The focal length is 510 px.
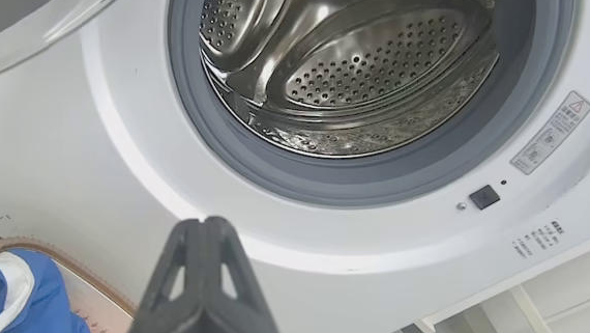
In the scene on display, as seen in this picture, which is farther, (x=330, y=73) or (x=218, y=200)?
(x=330, y=73)

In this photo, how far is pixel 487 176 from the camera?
1.774 ft

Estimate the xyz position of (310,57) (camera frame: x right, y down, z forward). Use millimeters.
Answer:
(21, -178, 867)

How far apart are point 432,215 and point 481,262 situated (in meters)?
0.07

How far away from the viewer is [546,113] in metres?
0.50

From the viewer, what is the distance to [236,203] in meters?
0.56

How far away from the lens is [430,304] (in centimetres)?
60.2

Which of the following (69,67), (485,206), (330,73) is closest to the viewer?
(69,67)

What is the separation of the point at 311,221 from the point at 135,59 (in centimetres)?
25.3

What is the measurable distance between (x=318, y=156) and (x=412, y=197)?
0.11 metres

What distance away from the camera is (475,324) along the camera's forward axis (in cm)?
179.4

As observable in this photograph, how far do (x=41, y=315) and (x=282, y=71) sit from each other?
580 millimetres

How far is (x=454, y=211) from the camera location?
0.56m

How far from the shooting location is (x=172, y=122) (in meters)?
0.51

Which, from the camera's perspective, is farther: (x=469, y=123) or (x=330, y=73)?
(x=330, y=73)

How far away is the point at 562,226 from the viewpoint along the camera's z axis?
54.2 cm

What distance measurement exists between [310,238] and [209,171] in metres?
0.14

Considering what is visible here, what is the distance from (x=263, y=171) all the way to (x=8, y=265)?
0.867 feet

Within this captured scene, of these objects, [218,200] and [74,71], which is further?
[218,200]

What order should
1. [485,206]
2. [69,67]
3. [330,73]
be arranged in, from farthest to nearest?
[330,73], [485,206], [69,67]

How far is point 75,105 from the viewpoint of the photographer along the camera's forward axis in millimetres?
481

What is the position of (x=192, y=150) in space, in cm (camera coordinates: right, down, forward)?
(-10.8, -1.6, 52.7)

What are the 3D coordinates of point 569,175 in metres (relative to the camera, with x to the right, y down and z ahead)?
(0.258, 0.010, 0.524)
